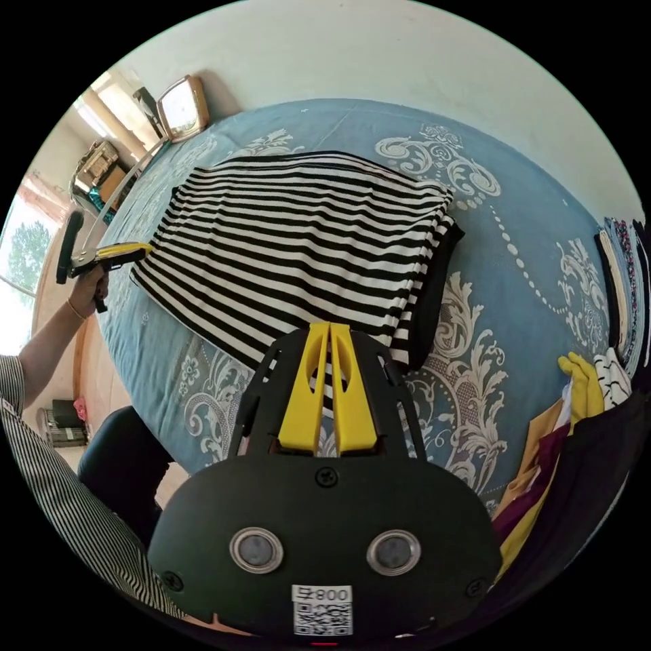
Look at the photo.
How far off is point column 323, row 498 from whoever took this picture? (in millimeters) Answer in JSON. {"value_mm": 40}
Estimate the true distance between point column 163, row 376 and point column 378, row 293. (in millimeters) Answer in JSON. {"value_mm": 412}
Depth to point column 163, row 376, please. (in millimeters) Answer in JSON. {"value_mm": 282}
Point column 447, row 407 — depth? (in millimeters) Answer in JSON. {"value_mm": 201}
